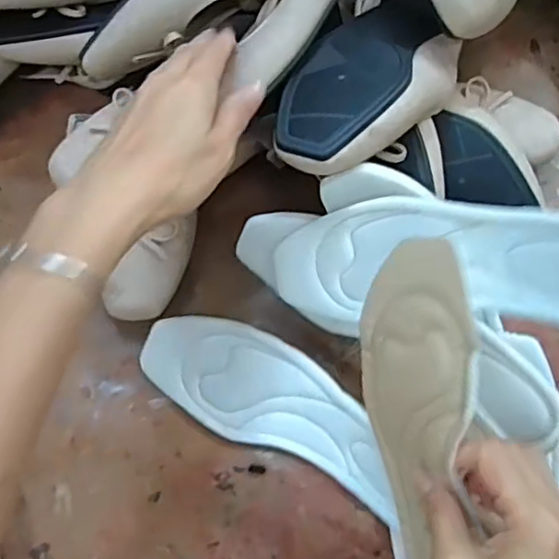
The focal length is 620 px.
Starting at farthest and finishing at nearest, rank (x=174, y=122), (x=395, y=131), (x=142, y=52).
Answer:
1. (x=142, y=52)
2. (x=395, y=131)
3. (x=174, y=122)

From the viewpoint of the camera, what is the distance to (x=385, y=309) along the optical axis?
0.36 m

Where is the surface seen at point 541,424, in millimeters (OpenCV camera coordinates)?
(158, 86, 394)

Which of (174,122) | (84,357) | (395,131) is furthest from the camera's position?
(84,357)

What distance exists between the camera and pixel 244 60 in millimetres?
391

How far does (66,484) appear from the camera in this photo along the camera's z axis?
43.4cm

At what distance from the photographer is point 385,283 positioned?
360 millimetres

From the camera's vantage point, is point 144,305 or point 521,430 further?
point 144,305

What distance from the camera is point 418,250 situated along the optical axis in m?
0.34

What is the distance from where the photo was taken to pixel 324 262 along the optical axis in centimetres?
41.1

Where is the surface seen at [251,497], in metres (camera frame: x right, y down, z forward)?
(-0.020, 0.145, 0.430)

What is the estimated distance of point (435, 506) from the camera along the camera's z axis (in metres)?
0.36

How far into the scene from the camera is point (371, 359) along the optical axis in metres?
0.38

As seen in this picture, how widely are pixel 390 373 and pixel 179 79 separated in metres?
0.20

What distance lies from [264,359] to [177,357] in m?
0.07

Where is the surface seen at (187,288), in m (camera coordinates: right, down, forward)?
(-0.072, 0.006, 0.480)

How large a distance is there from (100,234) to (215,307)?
21.4cm

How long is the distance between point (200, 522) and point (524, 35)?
0.49 m

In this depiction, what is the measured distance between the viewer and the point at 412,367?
1.161 feet

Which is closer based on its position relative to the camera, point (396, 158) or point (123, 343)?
point (396, 158)

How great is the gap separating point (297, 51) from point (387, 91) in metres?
0.07

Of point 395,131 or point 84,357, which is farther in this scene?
point 84,357

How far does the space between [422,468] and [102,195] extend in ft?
0.77
